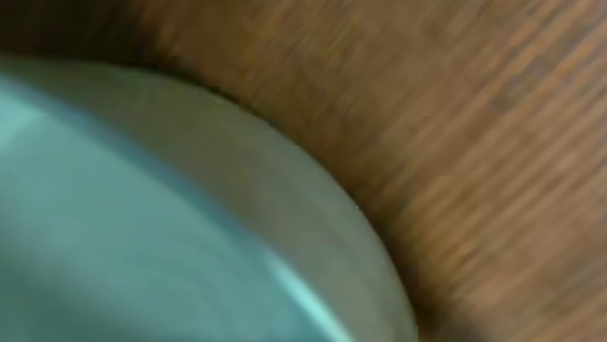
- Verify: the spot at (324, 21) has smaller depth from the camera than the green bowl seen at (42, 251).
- Yep.
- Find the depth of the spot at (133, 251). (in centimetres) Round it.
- 11 cm.
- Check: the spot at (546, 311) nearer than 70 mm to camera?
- Nope.
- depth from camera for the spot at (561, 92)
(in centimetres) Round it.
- 8 cm.
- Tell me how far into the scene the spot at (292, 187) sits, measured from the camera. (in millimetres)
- 85 mm.
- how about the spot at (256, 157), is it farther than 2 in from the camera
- Yep.
